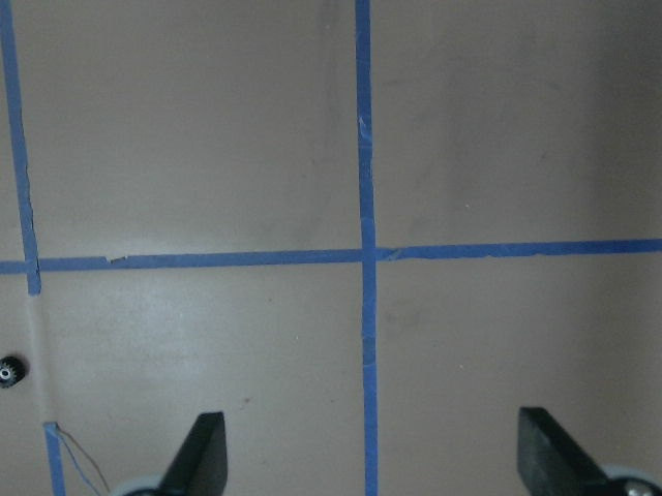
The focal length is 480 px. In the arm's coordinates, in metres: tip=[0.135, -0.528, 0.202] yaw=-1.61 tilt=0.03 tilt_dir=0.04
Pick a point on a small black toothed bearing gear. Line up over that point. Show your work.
Small black toothed bearing gear: pixel (12, 369)
Spot straight below the gripper: (350, 305)
Gap right in the image ≈ -0.256 m
Gap up in the image ≈ -0.043 m
Image right, in the arm's axes = (cos(yaw), sin(yaw)) = (cos(-1.61), sin(-1.61)) = (-0.039, -0.999)
Image up, in the arm's axes = (-sin(yaw), cos(yaw)) = (0.999, -0.039)
Move = gap right × image right + gap up × image up = -0.256 × (-0.039, -0.999) + (-0.043) × (0.999, -0.039) = (-0.033, 0.257) m
New position = tip + move = (0.135, -0.528) + (-0.033, 0.257) = (0.102, -0.271) m
Length of the move = √((-0.033)² + 0.257²) = 0.259 m
Lined up already (within 0.02 m)? 0.259 ≥ 0.02, so no
